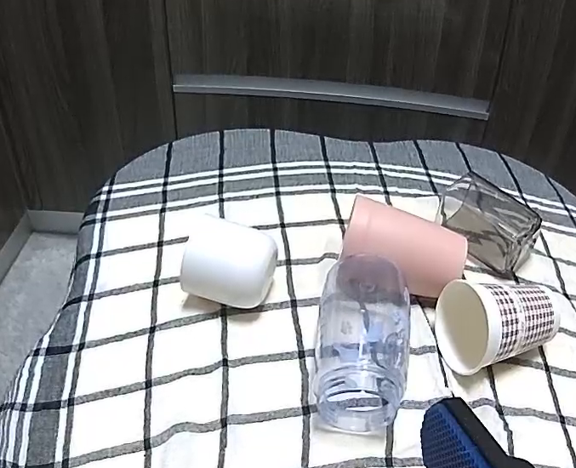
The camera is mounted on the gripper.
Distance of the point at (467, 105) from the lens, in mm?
914 mm
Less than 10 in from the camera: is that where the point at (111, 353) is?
no
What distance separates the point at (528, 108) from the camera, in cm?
90.5 cm
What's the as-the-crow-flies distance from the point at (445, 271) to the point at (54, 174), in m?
0.924 m
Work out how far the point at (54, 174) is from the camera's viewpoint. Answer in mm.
1069 mm
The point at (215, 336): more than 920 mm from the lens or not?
no
